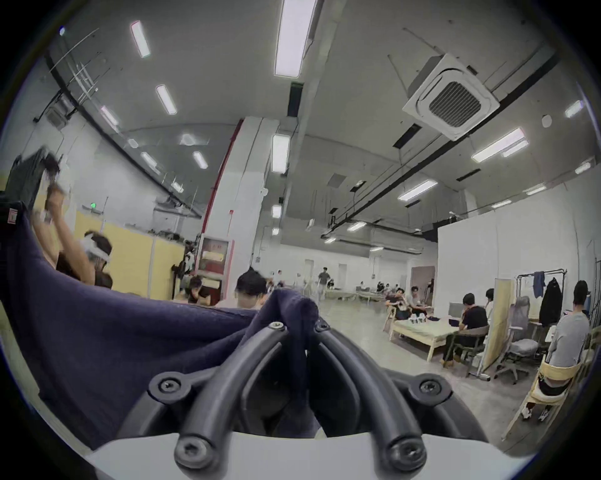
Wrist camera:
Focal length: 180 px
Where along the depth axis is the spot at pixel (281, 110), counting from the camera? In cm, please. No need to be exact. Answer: 394 cm.
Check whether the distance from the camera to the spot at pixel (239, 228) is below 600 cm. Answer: Yep.
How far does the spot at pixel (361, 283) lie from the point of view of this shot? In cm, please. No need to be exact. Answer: 930 cm.
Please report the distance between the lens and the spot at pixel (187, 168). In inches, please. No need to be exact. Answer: 268 in.
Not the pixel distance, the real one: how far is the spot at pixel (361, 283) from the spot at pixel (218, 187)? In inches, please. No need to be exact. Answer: 334 in.
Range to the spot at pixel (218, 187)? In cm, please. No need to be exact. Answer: 372 cm.
